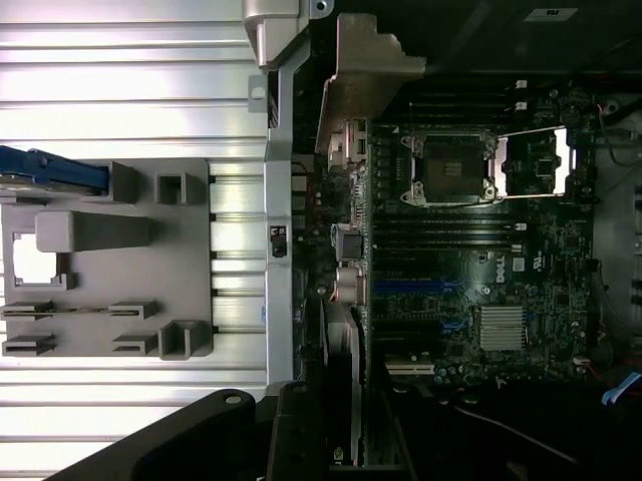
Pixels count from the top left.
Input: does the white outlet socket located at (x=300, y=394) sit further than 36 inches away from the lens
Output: I can't spot any white outlet socket.
Input: How far is the motherboard located at (x=471, y=272) from me, looking through this camera in inches?
Output: Its depth is about 15.5 inches.
